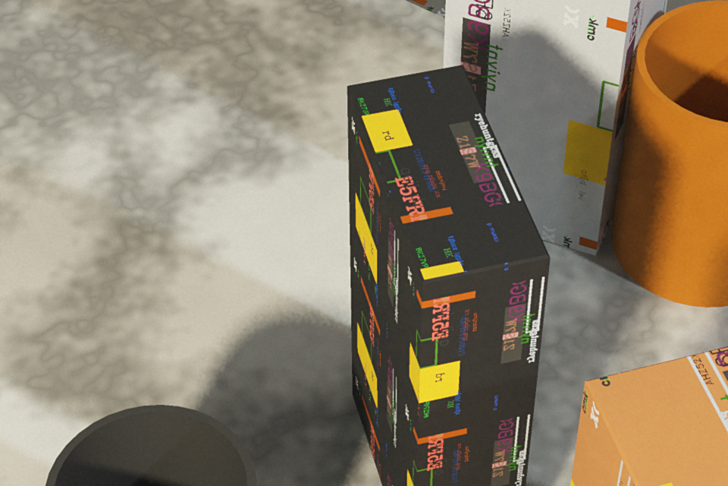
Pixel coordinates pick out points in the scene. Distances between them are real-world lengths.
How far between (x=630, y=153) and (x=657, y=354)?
82 mm

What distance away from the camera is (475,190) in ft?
1.767

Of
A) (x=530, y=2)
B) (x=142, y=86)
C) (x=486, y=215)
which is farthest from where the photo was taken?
(x=142, y=86)

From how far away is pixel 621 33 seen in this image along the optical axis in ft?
2.143

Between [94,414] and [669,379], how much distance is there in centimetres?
26.3

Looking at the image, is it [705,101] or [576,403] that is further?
[705,101]

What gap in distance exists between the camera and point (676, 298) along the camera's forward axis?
28.51 inches

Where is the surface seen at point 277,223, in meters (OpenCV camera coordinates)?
(-0.037, -0.008, 0.758)

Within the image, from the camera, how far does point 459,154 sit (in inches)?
21.62

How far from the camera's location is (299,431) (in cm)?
68.2

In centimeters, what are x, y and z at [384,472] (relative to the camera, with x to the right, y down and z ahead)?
(0.8, 8.6, 65.3)

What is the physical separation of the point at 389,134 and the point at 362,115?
0.040 feet

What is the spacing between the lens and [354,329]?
0.656 m

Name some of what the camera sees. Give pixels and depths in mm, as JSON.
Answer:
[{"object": "box", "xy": [440, 285], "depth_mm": 517}]

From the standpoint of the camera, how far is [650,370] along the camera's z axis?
0.518 metres

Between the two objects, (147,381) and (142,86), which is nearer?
(147,381)

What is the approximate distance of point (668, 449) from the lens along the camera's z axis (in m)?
0.498
